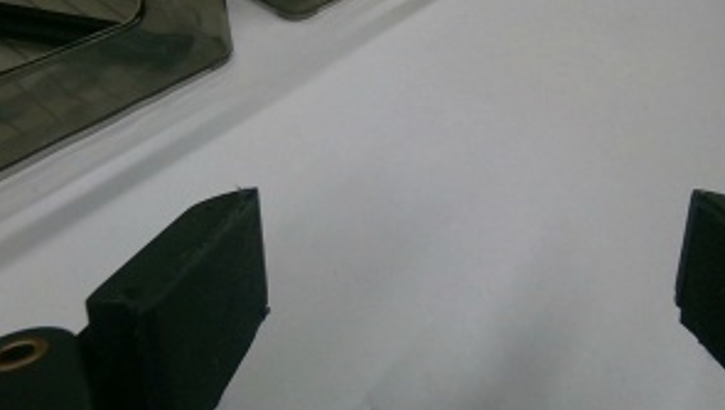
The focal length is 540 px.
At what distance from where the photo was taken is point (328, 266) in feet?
0.537

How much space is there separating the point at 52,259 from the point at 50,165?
1.50 inches

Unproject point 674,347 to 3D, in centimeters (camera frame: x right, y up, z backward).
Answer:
(9.2, -4.2, -14.9)

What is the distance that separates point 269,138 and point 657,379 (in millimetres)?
148

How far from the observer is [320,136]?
199 mm

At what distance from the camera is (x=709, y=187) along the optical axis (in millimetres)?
189

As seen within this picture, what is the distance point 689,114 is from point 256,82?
184mm

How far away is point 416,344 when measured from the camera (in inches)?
5.88

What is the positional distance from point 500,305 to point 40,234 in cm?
13.7

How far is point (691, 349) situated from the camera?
14.9 cm

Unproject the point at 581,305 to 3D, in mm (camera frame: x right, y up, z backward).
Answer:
(67, -31, -158)

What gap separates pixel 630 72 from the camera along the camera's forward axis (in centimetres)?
23.2

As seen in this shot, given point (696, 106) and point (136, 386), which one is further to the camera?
point (696, 106)

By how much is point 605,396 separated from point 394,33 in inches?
6.86

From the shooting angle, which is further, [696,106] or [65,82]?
[696,106]

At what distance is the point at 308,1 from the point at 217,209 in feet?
0.570

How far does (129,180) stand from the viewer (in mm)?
183

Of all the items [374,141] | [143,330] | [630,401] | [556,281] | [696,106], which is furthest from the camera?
[696,106]

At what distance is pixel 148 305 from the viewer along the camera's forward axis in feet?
0.219

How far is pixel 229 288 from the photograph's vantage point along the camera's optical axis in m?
0.086

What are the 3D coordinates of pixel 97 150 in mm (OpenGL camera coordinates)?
(-89, 19, -190)

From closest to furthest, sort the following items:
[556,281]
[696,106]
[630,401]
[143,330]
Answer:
[143,330] < [630,401] < [556,281] < [696,106]
